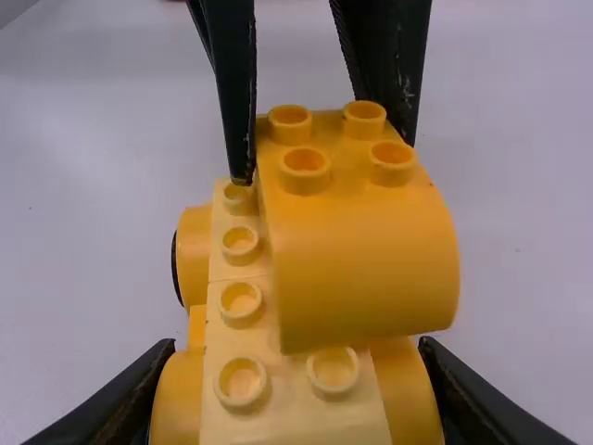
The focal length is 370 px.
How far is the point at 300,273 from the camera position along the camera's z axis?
0.06m

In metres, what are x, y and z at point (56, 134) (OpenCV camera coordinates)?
(-0.132, -0.050, 0.197)

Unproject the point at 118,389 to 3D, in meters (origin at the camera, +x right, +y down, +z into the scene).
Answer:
(-0.033, 0.030, 0.067)

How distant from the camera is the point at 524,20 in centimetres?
27.4

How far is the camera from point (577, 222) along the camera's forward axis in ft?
0.45

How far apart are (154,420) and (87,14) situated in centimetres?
39.3

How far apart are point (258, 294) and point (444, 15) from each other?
31.0 centimetres

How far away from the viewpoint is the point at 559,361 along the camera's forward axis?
0.338 ft

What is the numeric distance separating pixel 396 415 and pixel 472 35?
0.28 meters

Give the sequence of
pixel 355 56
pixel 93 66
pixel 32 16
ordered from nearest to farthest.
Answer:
1. pixel 355 56
2. pixel 93 66
3. pixel 32 16

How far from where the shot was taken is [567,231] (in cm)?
13.5

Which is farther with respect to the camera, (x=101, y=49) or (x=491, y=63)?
(x=101, y=49)

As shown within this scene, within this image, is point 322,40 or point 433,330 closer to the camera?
point 433,330

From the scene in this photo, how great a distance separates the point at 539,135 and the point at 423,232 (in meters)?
0.15

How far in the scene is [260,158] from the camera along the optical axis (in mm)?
75

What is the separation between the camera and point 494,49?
24.3cm

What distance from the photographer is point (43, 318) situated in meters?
0.12
